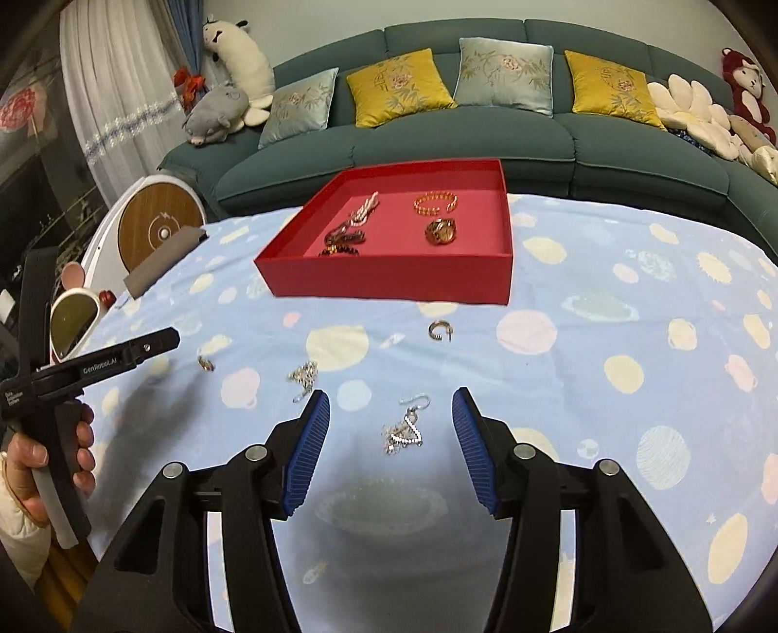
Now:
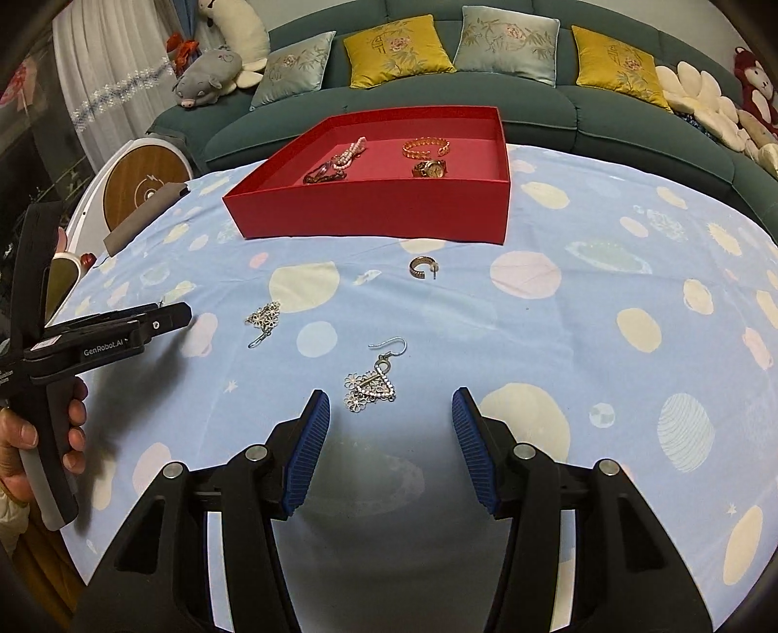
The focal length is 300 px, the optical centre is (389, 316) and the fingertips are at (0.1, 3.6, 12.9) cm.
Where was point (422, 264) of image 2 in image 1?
[439, 327]
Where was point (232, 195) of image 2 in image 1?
[262, 259]
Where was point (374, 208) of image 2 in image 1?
[395, 278]
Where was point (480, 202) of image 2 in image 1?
[487, 270]
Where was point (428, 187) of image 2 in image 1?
[441, 260]
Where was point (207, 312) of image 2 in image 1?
[248, 368]
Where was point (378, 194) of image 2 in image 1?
[398, 268]
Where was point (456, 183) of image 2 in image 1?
[465, 257]
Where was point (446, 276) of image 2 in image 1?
[460, 338]
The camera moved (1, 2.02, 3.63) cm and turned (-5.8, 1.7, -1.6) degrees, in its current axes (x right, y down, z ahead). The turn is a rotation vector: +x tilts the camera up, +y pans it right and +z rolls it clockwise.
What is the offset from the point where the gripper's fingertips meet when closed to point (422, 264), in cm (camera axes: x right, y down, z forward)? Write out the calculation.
Same point in image 1: (439, 327)
Lens distortion: small
With the camera's turn undone = (439, 327) rotated by (5.8, -1.7, 1.6) degrees = (430, 298)
Shift in y = 298 − 264 = 34 px
Pixels from centre = 298 − 316 = -18 px
Depth = (focal length × move down − pixels from centre × move ahead) ÷ shift = (300 × 2.02 − (-18) × 3.63) ÷ 34 = (606 − (-65.34)) ÷ 34 = 671.34 ÷ 34 = 19.7 cm
Right of the camera = (x − centre x) × depth ÷ focal length = (422 − 389) × 19.7 ÷ 300 = 2.2 cm
Down from the camera = (y − centre y) × depth ÷ focal length = (264 − 316) × 19.7 ÷ 300 = -3.4 cm
From the fingertips = (right, down, depth) − fingertips = (2.2, -3.4, 19.7) − (0.1, 3.6, 12.9) = (2.1, -7.0, 6.8) cm
Would closing now pinch that exact spot? no
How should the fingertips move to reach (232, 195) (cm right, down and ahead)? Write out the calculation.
Same point in image 1: (262, 259)
Lens distortion: too large to triangulate
Depth by eye ≈ 22.0 cm
Right of the camera ≈ -13.7 cm
Down from the camera ≈ -10.4 cm
From the fingertips = (right, down, depth) − fingertips = (-13.7, -10.4, 22.0) − (0.1, 3.6, 12.9) = (-13.8, -14.0, 9.1) cm
Would closing now pinch that exact spot? no
